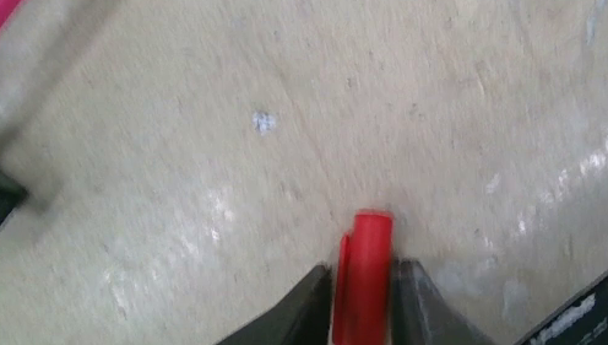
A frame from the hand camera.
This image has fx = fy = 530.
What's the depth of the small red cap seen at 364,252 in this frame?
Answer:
143 mm.
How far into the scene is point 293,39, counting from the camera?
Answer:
149 mm.
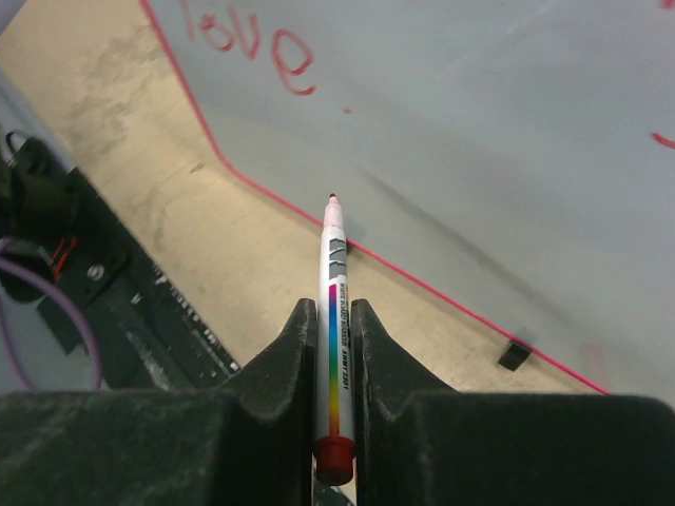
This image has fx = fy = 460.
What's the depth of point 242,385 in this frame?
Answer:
80 mm.
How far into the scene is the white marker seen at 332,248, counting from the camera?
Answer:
172 mm.
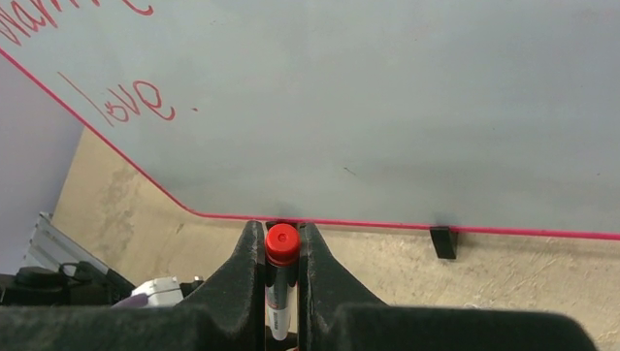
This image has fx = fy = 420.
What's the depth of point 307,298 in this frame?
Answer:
84 mm.
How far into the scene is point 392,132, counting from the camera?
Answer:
239 mm.
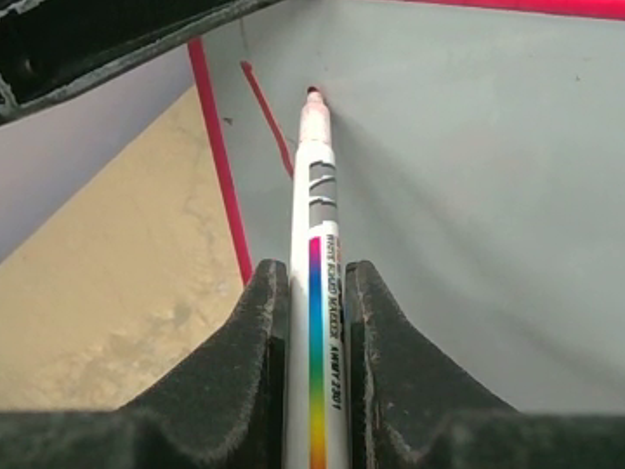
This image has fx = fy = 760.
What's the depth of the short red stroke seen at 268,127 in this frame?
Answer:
236 mm.
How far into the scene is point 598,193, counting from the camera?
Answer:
178 mm.
